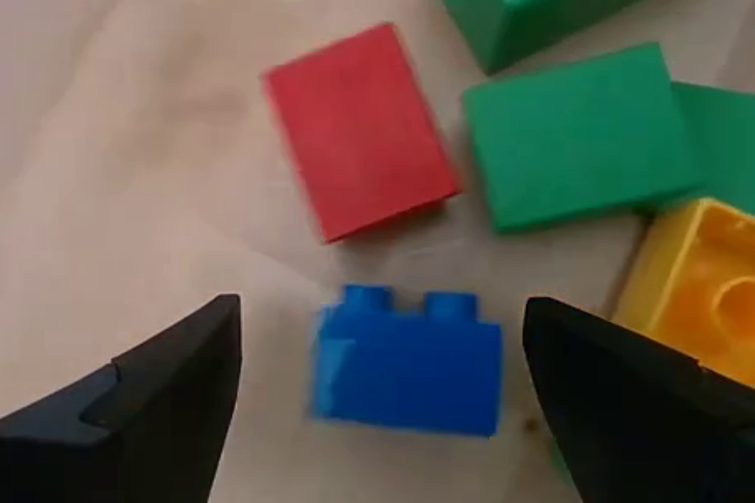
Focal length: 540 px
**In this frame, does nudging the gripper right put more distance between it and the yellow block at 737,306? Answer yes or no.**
No

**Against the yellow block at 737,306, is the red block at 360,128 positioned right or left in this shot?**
Left

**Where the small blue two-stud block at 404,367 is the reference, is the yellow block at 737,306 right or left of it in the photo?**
Right

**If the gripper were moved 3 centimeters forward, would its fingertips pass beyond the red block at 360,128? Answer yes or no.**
Yes

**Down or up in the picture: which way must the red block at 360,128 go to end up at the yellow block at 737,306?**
Down

